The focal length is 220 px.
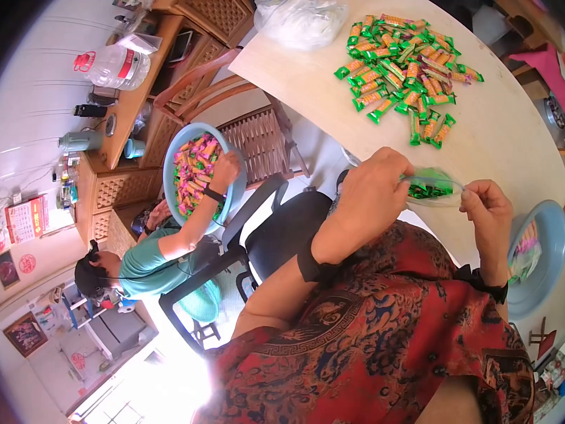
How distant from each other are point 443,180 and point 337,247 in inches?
7.71

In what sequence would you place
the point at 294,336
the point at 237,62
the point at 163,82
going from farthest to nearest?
the point at 163,82 > the point at 237,62 > the point at 294,336

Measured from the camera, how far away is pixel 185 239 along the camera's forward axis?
0.663 m

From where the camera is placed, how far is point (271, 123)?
0.862 metres

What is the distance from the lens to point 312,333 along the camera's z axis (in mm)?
159

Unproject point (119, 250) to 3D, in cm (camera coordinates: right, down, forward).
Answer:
(-114.6, 24.5, 117.9)

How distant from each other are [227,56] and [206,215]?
52.7 centimetres

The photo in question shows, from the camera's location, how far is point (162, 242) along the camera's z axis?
659 millimetres

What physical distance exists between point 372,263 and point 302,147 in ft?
3.339

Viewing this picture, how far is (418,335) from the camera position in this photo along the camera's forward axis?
0.504 feet

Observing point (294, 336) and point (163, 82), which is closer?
point (294, 336)

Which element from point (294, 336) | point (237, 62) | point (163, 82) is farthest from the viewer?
point (163, 82)

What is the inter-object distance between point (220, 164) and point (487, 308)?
0.756 metres

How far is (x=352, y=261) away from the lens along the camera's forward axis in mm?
301

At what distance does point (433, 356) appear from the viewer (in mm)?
120

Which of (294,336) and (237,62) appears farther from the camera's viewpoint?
(237,62)

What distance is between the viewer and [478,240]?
193 millimetres

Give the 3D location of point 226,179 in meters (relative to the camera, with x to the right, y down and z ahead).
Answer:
(-0.185, -0.108, 0.691)

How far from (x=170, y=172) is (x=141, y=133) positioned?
28.16 inches

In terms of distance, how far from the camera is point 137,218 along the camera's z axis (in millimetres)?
1104

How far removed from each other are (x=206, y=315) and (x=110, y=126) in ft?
5.355

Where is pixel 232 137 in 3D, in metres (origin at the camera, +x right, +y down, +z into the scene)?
(-0.229, -0.337, 0.918)
